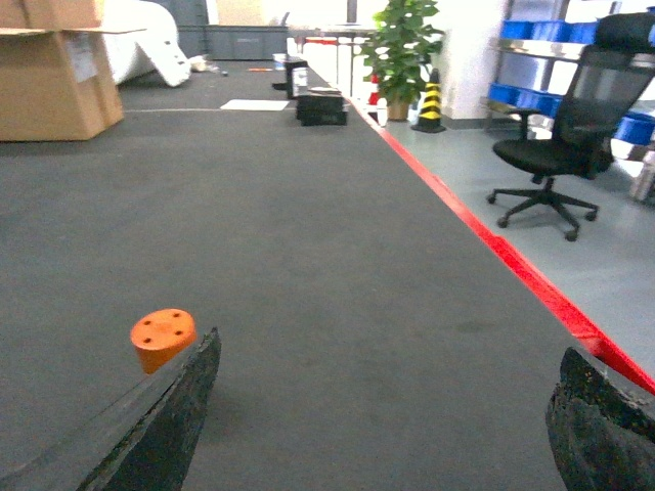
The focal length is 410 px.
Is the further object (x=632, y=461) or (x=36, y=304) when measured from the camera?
(x=36, y=304)

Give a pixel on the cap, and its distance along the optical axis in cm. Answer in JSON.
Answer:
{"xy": [165, 339], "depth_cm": 30.9}

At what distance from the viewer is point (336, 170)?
88.9 centimetres

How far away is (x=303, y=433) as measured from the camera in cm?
33.3

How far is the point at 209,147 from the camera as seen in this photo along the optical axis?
39.95 inches

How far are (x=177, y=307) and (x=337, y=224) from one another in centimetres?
29.0

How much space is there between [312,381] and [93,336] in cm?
23.6

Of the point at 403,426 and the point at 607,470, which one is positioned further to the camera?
the point at 403,426

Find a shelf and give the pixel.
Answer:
[558, 61]

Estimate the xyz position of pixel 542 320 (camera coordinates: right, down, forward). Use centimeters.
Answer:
(23.3, 7.4, 46.1)

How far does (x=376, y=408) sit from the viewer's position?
0.355 meters

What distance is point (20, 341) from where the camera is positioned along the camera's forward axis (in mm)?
416

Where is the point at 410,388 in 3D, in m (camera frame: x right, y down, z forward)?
(0.069, 0.122, 0.375)

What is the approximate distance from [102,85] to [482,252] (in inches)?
43.35

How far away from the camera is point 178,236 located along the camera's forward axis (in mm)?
617

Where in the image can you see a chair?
(563, 134)

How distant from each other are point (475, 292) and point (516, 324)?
68mm

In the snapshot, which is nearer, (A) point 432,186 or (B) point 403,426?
(B) point 403,426

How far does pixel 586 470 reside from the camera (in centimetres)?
8.4

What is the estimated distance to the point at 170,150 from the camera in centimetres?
98.4
